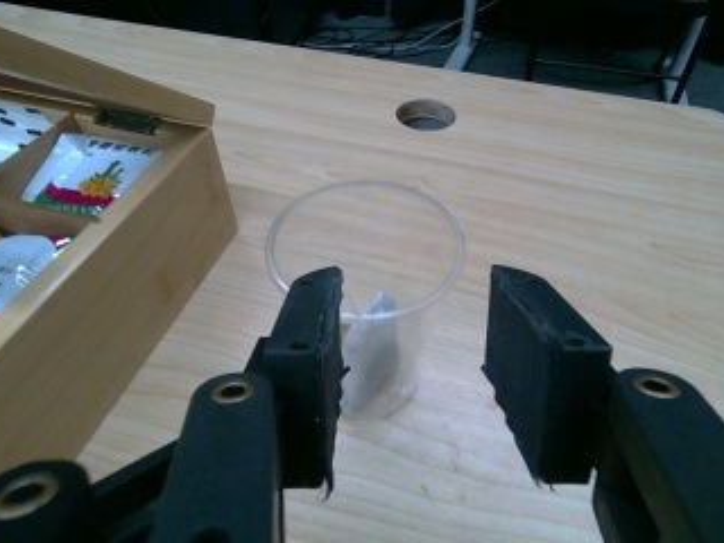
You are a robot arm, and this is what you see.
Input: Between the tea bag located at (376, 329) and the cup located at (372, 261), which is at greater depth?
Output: the cup
